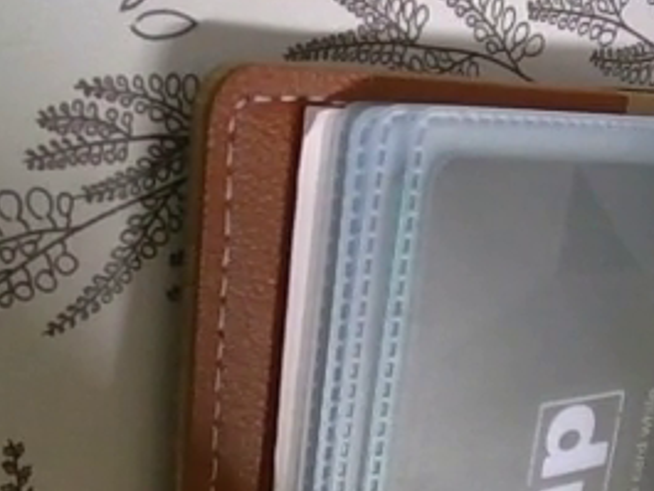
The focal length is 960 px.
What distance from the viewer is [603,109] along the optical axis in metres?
0.113

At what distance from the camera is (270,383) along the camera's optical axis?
3.56 inches

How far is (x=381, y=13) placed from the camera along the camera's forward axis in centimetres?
9.9

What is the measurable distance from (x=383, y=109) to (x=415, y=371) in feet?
0.088

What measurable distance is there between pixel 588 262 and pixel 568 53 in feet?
0.087

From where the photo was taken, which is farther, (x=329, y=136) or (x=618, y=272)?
(x=618, y=272)

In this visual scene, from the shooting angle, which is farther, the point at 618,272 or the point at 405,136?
the point at 618,272

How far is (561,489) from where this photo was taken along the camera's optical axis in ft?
0.381

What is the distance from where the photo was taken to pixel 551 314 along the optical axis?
108mm

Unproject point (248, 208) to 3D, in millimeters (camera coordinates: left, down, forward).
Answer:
(7, -3, 87)

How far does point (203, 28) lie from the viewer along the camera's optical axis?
0.088 meters

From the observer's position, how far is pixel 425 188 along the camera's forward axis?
93 mm

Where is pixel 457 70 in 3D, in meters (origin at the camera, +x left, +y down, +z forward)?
(-0.014, -0.019, 0.107)

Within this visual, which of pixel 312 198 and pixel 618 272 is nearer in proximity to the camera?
pixel 312 198

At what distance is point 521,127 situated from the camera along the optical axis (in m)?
0.099

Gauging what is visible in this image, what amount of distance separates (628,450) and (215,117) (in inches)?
2.86

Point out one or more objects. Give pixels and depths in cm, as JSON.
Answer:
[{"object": "grey VIP card", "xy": [573, 393], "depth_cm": 11.3}]
